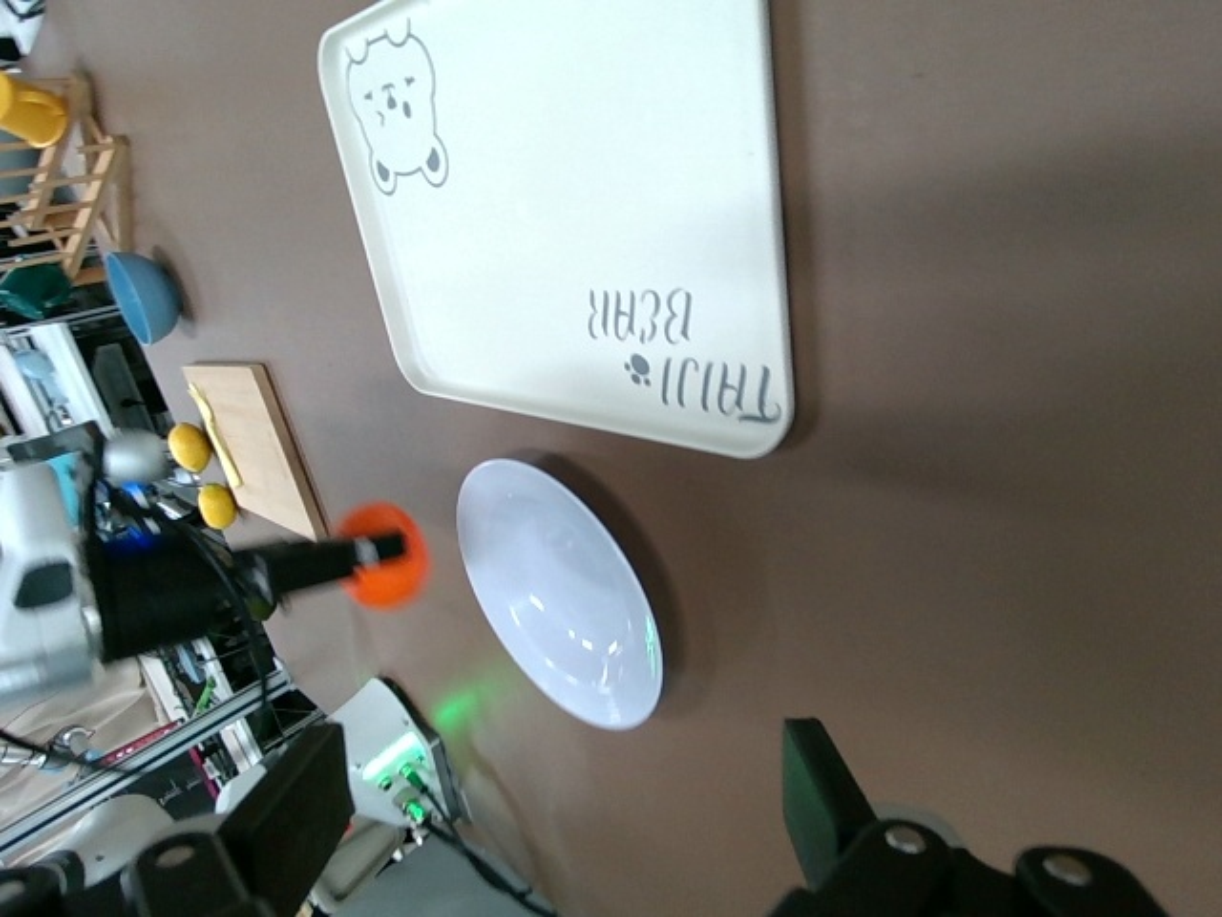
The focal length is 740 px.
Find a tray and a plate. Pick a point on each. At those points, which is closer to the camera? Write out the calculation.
Tray: at (558, 161), depth ≈ 41.0 cm
Plate: at (554, 581), depth ≈ 57.6 cm
Depths: 41.0 < 57.6
Answer: tray
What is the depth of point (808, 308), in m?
0.338
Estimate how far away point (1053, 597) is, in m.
0.307
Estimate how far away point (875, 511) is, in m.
0.354
